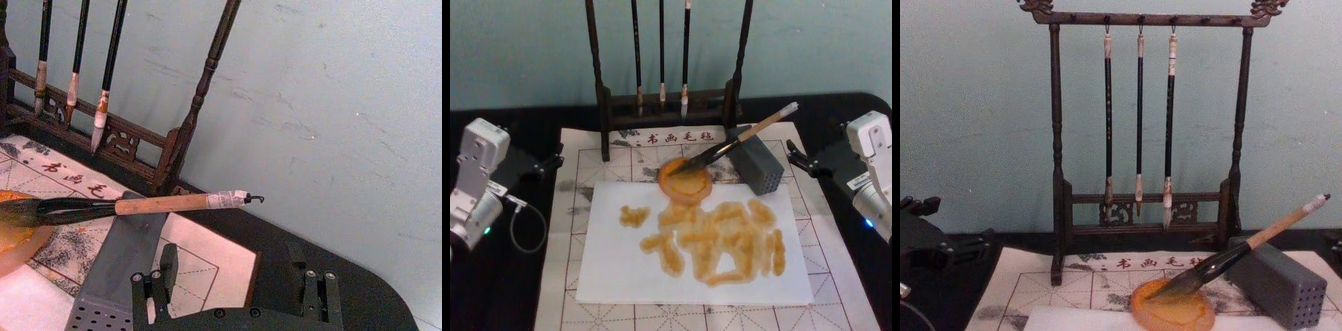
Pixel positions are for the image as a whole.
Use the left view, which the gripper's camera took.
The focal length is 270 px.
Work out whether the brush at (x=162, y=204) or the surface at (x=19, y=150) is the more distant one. surface at (x=19, y=150)
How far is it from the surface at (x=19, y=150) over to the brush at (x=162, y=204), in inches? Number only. 10.8
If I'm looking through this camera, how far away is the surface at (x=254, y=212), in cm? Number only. 45.2
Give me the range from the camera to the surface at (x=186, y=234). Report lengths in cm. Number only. 34.7
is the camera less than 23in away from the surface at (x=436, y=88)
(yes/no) Yes.
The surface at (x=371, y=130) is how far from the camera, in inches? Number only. 14.2
